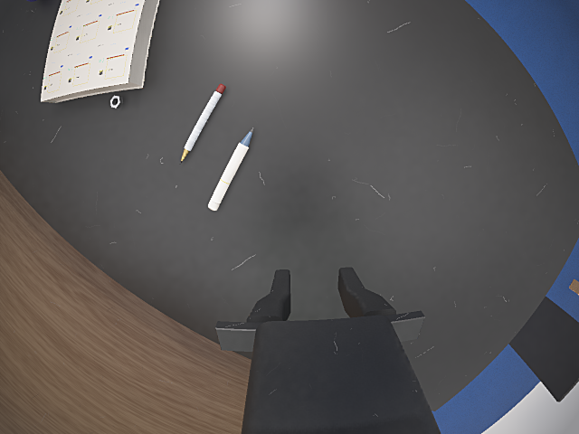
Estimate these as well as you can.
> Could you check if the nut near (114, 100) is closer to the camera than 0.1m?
No.
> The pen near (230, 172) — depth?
0.226m.
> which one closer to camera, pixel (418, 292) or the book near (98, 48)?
The book near (98, 48).
